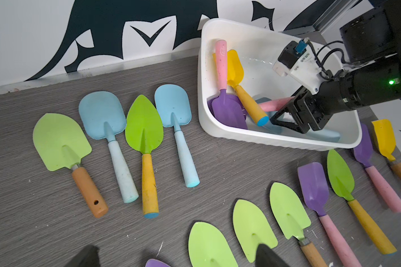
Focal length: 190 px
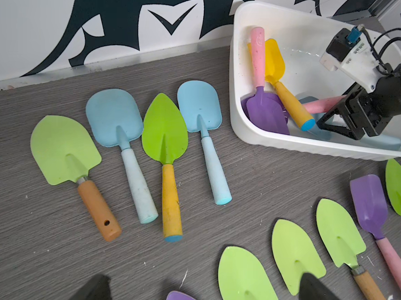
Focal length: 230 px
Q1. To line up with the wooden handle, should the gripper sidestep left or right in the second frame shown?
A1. Left.

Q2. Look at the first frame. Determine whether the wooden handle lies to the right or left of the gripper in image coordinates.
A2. Left.

